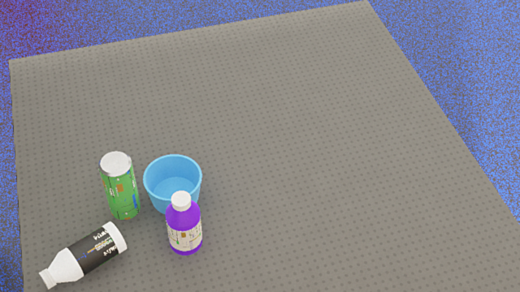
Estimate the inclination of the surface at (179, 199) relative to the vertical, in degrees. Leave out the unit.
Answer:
90
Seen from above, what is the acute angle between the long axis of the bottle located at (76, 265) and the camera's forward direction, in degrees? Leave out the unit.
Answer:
48
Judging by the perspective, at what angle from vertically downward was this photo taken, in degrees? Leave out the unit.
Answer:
40
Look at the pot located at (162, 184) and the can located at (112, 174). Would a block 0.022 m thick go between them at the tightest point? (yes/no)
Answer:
no
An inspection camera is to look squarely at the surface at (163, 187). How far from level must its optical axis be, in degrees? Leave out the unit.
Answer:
90
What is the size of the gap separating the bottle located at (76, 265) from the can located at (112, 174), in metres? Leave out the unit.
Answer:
0.028
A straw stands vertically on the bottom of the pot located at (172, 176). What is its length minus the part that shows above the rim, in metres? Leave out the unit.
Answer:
0.052
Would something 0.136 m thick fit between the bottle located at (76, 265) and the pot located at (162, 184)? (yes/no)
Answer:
no
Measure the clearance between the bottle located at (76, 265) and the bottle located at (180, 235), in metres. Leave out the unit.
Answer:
0.071
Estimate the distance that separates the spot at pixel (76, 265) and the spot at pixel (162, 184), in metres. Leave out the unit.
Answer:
0.226
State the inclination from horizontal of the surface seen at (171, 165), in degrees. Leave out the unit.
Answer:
82
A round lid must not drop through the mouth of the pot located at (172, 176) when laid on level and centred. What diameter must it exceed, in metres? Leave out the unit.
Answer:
0.095
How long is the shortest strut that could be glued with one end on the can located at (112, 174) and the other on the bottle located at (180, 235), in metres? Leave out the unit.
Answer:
0.075
